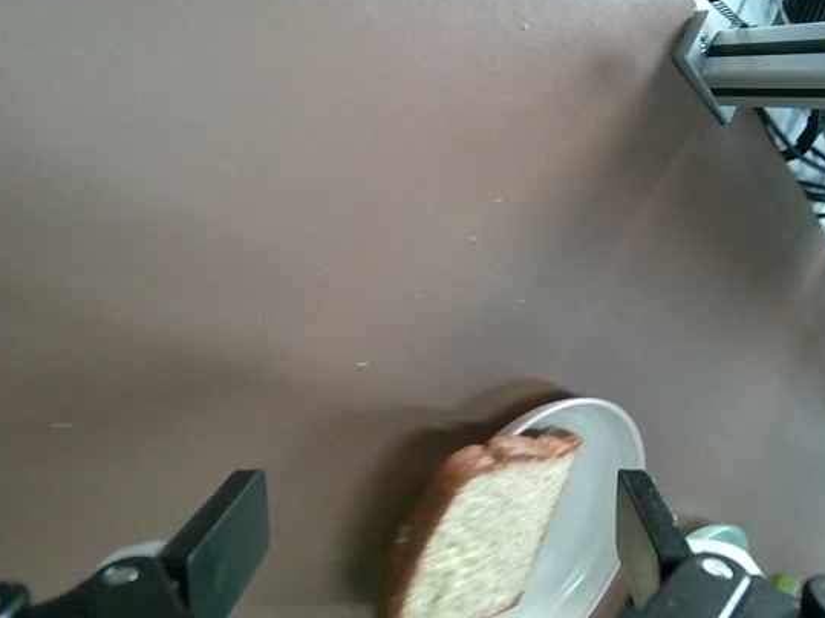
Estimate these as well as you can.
Question: Sideways and up-down adjustment to point the claw at the bread slice located at 467,548?
A. 3 mm right / 93 mm down B. 3 mm right / 93 mm up
Answer: A

Question: How far does the camera sit from the bread slice located at 467,548?
A. 498 mm B. 101 mm C. 172 mm D. 292 mm
Answer: D

